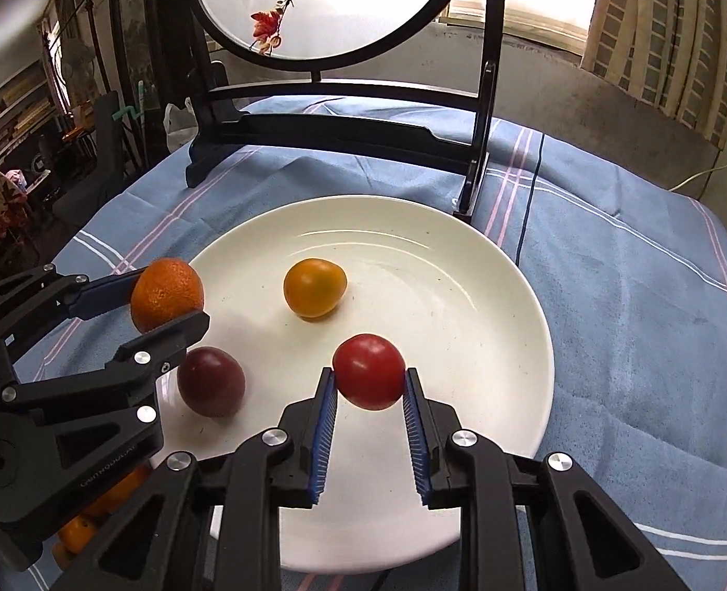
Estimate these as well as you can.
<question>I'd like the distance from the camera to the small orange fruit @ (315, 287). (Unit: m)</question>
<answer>0.195m</answer>
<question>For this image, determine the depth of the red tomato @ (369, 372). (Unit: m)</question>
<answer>0.113m</answer>
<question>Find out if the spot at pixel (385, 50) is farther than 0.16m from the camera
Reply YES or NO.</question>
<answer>YES</answer>
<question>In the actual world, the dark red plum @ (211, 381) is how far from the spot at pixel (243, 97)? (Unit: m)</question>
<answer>0.327m</answer>
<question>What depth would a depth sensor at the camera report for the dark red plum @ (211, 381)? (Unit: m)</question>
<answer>0.153m</answer>
